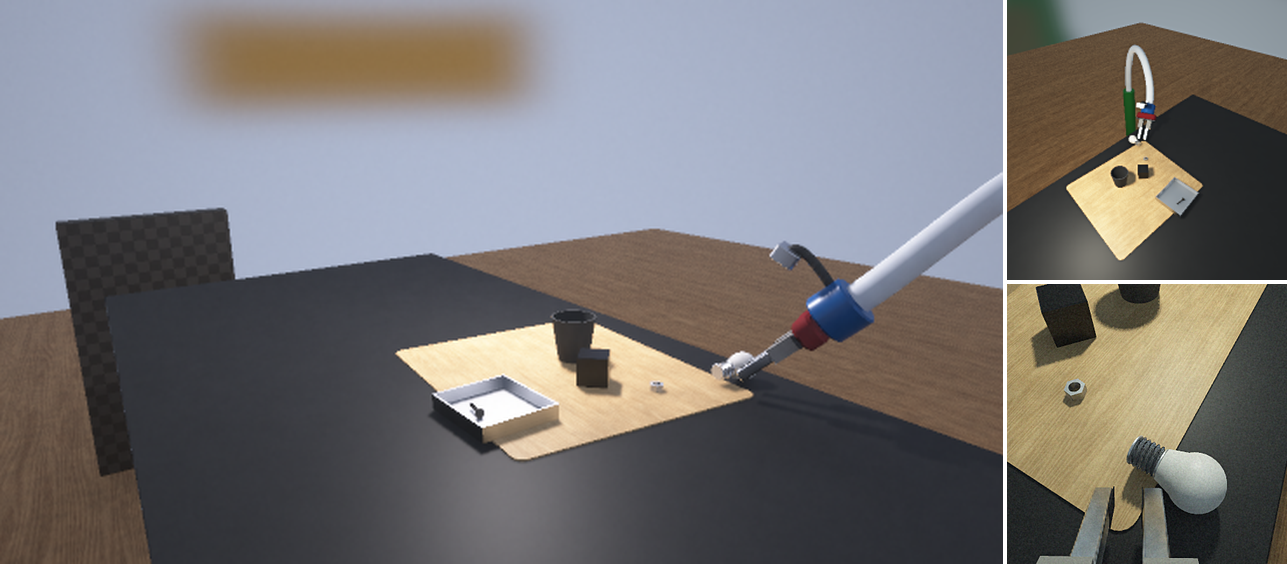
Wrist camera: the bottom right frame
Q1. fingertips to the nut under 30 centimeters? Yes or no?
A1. Yes

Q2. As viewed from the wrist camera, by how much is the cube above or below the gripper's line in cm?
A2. up: 13.7

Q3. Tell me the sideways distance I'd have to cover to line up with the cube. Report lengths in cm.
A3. left: 7.2

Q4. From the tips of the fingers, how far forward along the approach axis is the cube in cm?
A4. 13.1

